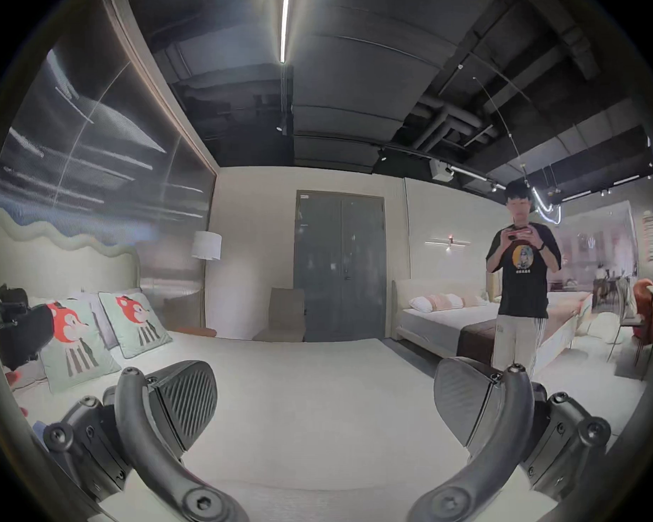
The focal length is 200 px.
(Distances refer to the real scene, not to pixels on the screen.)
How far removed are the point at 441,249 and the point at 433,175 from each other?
59.01 inches

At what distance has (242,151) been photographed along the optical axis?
296.5 cm

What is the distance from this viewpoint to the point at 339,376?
80.4 centimetres

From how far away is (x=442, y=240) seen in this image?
10.710ft

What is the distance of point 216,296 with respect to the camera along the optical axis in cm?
265.7

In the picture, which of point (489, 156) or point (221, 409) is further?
point (489, 156)

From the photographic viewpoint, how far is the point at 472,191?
3.588m

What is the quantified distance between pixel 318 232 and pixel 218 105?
9.199ft

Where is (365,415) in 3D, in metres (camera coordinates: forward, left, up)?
(0.516, -0.123, -0.496)

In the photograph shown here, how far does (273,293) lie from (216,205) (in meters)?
1.855

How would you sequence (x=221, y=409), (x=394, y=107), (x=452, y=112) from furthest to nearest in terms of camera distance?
(x=452, y=112) → (x=394, y=107) → (x=221, y=409)

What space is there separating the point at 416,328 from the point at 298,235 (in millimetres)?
2107

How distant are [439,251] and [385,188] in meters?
1.475

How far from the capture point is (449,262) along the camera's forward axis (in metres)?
3.242

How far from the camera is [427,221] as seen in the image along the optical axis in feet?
10.684

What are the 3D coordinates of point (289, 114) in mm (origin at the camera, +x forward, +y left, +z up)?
(1948, 439, 1734)

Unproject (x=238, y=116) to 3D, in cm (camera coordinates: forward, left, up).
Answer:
(272.2, 155.2, 254.9)

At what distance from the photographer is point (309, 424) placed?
18.61 inches

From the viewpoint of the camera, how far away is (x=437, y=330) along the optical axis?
6.172 ft

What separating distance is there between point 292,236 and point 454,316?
244.9cm

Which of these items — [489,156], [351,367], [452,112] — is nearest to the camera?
[351,367]

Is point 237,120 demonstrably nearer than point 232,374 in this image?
No
